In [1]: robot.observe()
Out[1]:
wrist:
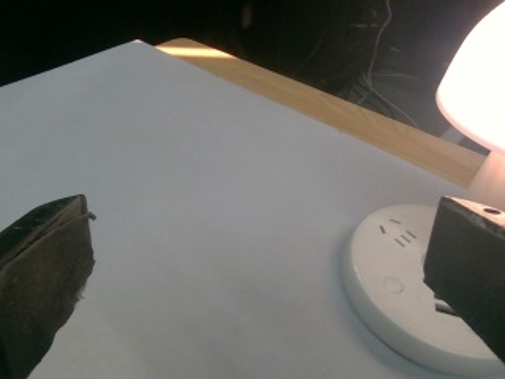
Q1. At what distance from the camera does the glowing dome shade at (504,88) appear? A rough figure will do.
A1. The depth is 5 inches.

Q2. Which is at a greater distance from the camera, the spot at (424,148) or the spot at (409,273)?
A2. The spot at (424,148) is the farther one.

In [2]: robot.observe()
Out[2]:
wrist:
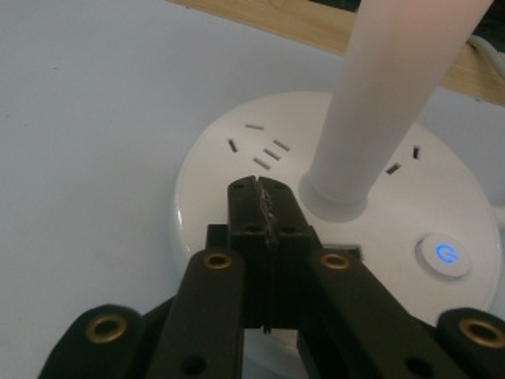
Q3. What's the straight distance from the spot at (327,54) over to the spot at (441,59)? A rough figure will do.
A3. approx 7 inches

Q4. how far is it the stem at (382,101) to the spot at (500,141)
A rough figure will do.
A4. ~6 inches

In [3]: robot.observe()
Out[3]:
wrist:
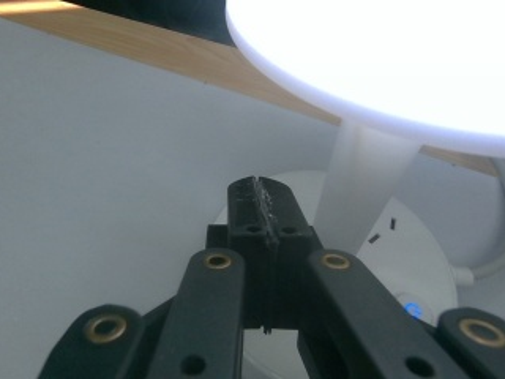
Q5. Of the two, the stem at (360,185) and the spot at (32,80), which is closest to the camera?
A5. The stem at (360,185), it seems.

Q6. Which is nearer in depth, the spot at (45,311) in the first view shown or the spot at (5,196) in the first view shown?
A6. The spot at (45,311) in the first view shown, it seems.

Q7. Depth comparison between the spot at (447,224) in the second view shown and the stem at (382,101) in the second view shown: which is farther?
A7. Probably the spot at (447,224) in the second view shown.

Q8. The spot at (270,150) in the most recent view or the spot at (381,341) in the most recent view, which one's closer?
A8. The closer one is the spot at (381,341) in the most recent view.

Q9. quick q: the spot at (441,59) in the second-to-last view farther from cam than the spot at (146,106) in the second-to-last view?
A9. No

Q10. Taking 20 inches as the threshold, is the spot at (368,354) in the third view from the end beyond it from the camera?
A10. No

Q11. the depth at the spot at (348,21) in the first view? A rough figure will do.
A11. Around 62 inches.

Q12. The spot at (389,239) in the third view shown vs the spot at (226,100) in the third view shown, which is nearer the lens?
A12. The spot at (389,239) in the third view shown is nearer.

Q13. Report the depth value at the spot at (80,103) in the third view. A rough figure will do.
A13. 11 inches or so.

